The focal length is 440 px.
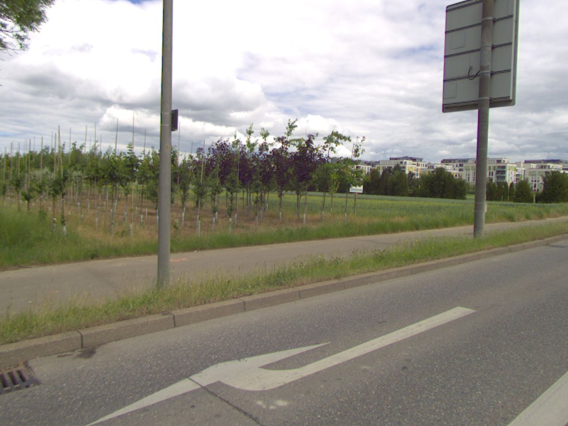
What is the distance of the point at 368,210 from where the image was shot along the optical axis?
31.9 meters

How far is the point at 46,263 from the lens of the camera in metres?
10.3

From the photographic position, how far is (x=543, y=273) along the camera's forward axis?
876 centimetres

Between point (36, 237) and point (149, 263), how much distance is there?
5292 millimetres

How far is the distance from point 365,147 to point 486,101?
1181cm

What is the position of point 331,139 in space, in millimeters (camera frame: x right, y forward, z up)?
(2842, 27018, 4326)

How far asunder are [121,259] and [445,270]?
7.71 meters

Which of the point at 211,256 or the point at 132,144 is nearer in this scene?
the point at 211,256

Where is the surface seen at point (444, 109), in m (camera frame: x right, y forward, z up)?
(5.38, 15.29, 3.36)

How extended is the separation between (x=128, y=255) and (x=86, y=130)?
10548mm

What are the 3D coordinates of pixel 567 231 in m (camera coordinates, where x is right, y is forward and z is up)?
(9.57, 15.97, -0.59)

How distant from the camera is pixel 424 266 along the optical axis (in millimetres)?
8660

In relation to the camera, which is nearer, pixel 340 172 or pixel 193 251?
pixel 193 251

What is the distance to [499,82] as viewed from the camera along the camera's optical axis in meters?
14.0

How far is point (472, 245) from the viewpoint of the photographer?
10.9 m

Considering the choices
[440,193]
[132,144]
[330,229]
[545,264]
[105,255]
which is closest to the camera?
[545,264]

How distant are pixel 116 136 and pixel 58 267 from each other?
8705 mm

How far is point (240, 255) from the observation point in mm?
12680

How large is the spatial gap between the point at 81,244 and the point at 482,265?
9737 mm

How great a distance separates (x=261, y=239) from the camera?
15.9 metres

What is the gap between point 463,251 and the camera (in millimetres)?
10229

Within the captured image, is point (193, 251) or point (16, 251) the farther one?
point (193, 251)

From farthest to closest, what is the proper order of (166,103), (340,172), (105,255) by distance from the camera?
1. (340,172)
2. (105,255)
3. (166,103)
